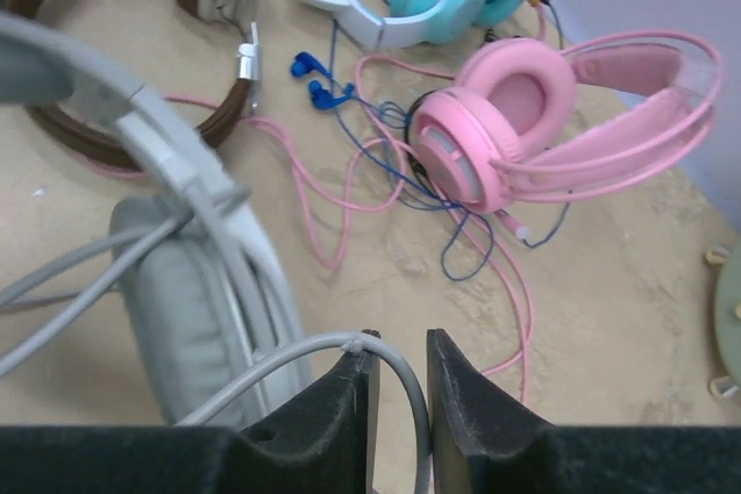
Once the photo is flipped left to right, which side of the frame holds the brown headband, right or left?
A: left B: right
Answer: B: right
Rejecting the object shown higher in the frame, which of the brown headband or the teal cat-ear headset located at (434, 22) would be chosen?
A: the teal cat-ear headset B: the brown headband
Answer: B: the brown headband
Wedging a spacer between the teal cat-ear headset and the brown headband, should it be placed just right or left of the brown headband in the image?
A: left B: right
Answer: B: right
Sweeping a ruler's edge bottom-to-top across the picture, which object does it meet first, the teal cat-ear headset or the brown headband?
A: the teal cat-ear headset B: the brown headband
Answer: B: the brown headband
Which half of the picture would contain the pink headphones, right or left, after a flip that keeps the left and right edges where they are?
A: right B: left
Answer: A: right
With 12 o'clock as straight ahead, which is closer to the direction of the pink headphones for a viewer in front of the camera looking back at it: 3 o'clock or 9 o'clock?
A: 3 o'clock B: 9 o'clock
Answer: B: 9 o'clock
